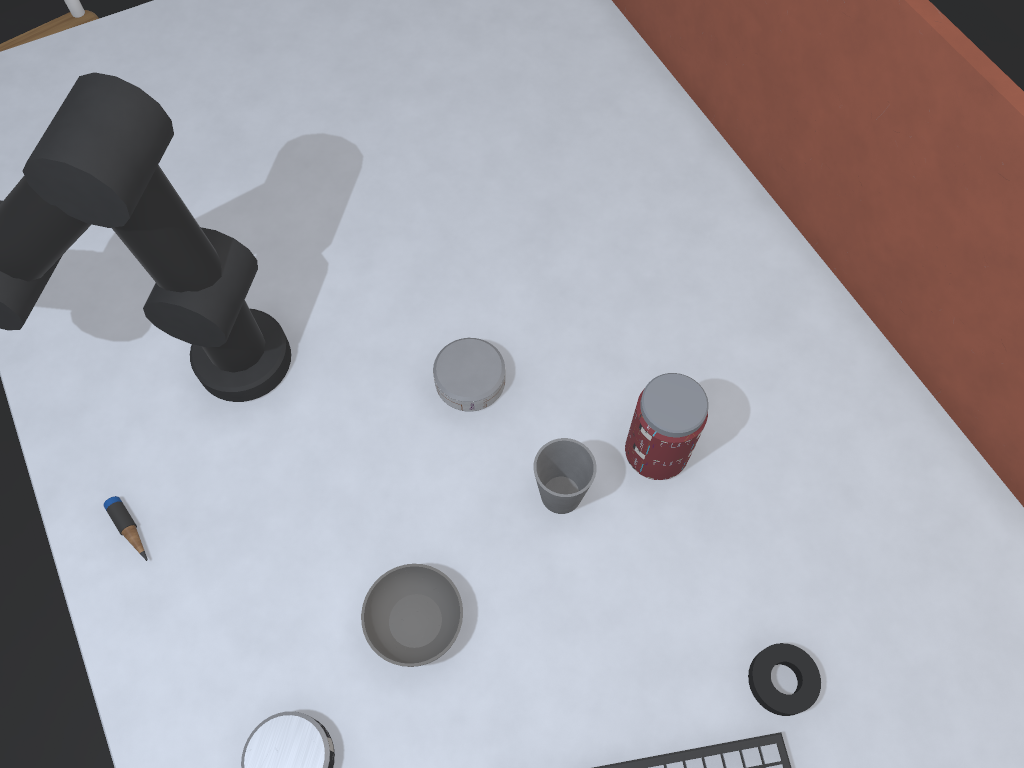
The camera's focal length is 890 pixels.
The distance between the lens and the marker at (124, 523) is 97.1 centimetres.
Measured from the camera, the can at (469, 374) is 103.3 centimetres away.
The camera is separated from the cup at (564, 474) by 100.4 centimetres.
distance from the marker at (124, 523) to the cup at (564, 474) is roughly 48.8 centimetres
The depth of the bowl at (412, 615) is 94.0 centimetres.
